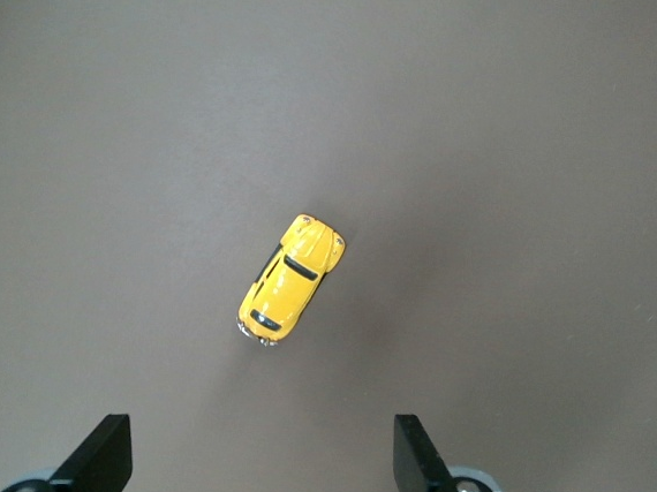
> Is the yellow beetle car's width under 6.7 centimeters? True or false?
true
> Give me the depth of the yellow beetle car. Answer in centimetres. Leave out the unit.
34.9
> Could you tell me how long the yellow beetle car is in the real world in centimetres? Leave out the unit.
11.1
